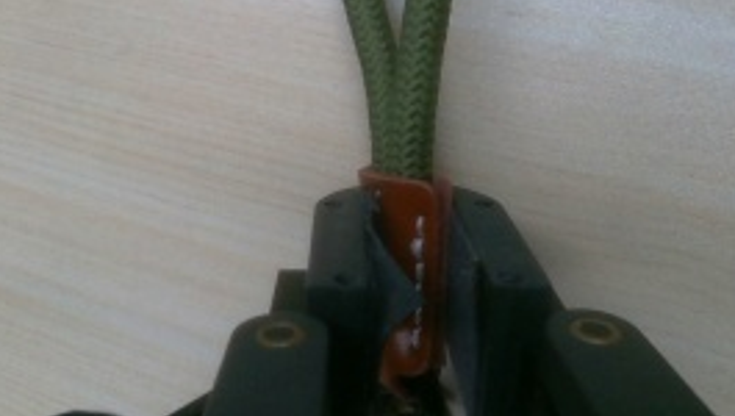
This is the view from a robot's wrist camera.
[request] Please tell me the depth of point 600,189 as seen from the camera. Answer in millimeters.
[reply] 118
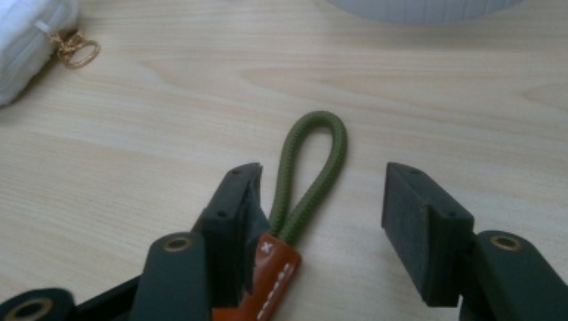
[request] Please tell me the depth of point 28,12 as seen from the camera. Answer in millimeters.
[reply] 233
